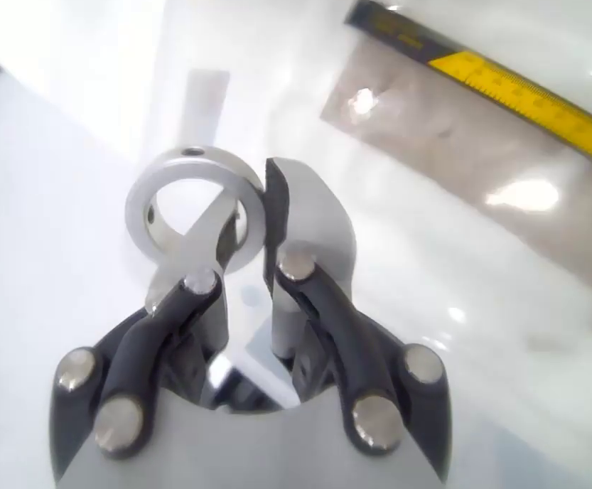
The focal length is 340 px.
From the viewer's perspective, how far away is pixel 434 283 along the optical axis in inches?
8.46

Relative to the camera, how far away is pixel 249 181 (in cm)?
11.9

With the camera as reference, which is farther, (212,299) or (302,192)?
(302,192)

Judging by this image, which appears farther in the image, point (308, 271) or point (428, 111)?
point (428, 111)

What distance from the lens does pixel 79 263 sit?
4.444 feet

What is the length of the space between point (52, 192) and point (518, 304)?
5.410ft

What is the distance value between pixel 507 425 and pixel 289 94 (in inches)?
9.47

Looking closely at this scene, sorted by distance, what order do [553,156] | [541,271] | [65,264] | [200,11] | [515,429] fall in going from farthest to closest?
[65,264] > [515,429] > [541,271] > [553,156] > [200,11]

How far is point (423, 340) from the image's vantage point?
0.756 ft

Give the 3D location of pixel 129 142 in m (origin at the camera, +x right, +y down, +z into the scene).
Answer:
(-0.156, -0.094, 0.298)

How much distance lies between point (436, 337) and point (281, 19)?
0.726ft

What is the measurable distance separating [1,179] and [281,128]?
1.924 metres

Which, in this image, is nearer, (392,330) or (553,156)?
(553,156)

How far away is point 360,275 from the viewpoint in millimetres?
235

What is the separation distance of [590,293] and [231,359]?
0.841ft

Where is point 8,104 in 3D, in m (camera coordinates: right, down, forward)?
(-1.331, -0.631, 1.356)

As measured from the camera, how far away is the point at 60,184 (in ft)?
4.304

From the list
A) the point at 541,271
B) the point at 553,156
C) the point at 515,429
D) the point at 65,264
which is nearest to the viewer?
the point at 553,156

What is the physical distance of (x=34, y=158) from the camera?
1.349 metres

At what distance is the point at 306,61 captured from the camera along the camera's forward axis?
202 mm

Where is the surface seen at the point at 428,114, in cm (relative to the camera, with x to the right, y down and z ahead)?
(7.1, -6.9, 18.3)

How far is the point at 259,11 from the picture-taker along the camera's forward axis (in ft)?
0.666

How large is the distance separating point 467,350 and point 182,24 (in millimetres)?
233
